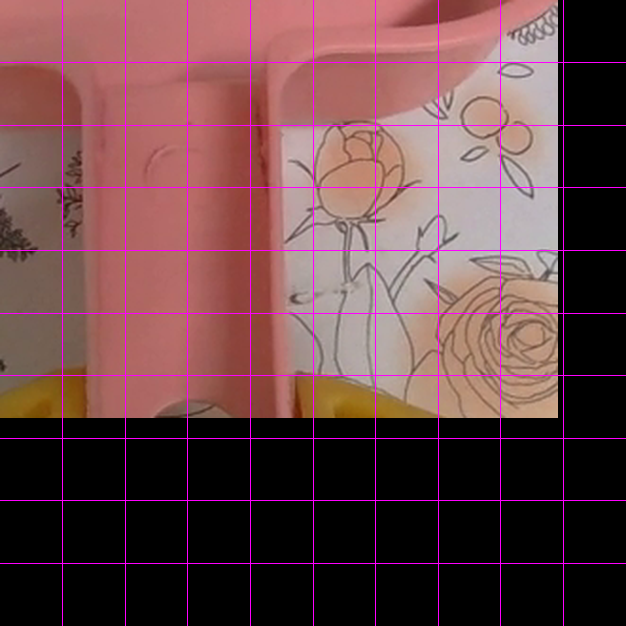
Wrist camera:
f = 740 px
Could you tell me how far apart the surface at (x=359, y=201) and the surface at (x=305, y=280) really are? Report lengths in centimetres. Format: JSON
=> {"value_cm": 1.7}
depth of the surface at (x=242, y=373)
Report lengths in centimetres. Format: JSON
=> {"value_cm": 9.1}
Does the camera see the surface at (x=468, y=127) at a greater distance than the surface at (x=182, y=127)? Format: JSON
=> {"value": true}
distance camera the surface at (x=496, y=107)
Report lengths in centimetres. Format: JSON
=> {"value_cm": 14.1}
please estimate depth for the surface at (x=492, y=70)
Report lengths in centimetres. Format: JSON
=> {"value_cm": 14.3}
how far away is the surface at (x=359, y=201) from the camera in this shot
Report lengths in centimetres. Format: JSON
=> {"value_cm": 13.2}
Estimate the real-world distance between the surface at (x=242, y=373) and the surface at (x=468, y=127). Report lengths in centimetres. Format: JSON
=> {"value_cm": 7.1}
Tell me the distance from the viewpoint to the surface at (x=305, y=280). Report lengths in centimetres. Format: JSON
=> {"value_cm": 12.7}
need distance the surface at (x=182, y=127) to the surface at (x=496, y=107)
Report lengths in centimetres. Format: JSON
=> {"value_cm": 6.8}
